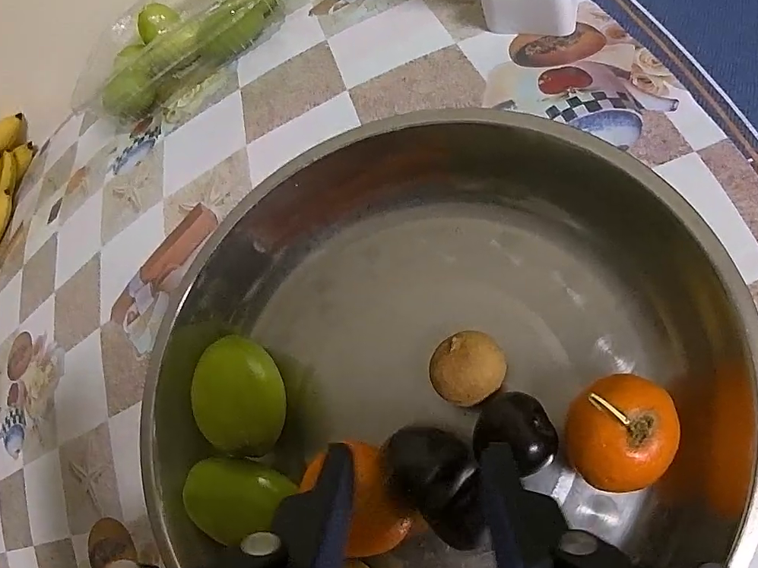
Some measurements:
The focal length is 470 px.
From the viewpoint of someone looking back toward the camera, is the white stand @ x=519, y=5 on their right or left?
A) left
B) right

A

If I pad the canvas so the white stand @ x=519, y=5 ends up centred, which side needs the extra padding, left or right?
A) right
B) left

A

